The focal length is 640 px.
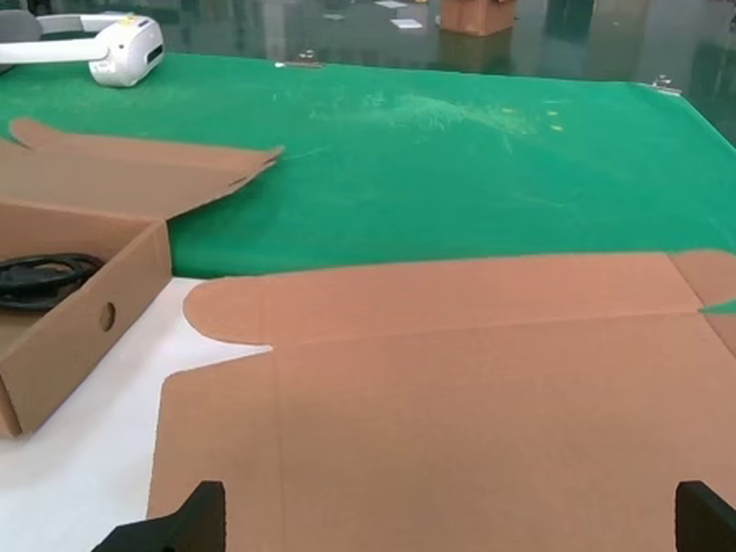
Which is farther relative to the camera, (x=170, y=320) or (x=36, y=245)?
(x=36, y=245)

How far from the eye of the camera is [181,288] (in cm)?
49.8

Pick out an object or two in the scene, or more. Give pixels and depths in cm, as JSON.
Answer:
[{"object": "polished green floor", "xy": [606, 10], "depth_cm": 432.6}]

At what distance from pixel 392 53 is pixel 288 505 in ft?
11.39

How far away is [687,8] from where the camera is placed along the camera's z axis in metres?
4.42

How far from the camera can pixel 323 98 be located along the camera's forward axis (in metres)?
0.83

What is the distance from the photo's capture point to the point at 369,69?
93.8 centimetres

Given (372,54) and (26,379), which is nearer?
(26,379)

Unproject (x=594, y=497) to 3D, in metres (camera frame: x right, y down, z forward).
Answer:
(0.111, 0.108, 0.312)

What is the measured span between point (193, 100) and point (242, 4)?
4024 mm

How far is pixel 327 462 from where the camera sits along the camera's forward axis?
0.34m

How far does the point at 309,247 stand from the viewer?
1.723 ft

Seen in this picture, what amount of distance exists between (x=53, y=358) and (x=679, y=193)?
0.56 meters

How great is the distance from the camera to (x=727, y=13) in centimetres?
431.5

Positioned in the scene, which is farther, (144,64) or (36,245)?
(144,64)

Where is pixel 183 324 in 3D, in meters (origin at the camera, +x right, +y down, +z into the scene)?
(-0.129, 0.033, 0.462)

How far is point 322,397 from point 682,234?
36.2 centimetres

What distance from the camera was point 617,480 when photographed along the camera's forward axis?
0.32 m
